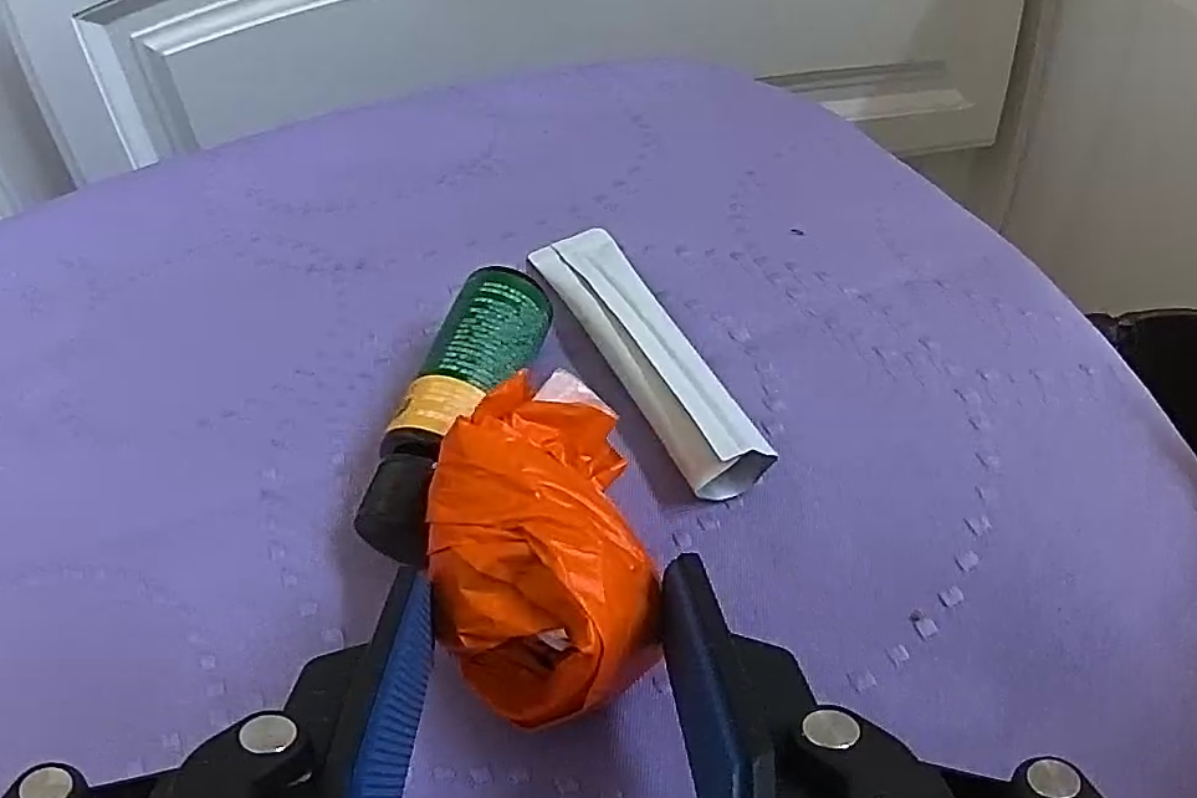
(1) Find the distance between the orange bag and the camera.
A: 0.055 meters
B: 0.104 meters
Solution: B
(2) how far is the orange bag at x=546, y=587 from the purple cloth at x=27, y=504 in real life
A: 0.068 meters
B: 0.155 meters
C: 0.103 meters
Solution: B
(3) Exceeds 0.01 meters in width: the orange bag?
A: No
B: Yes
Solution: B
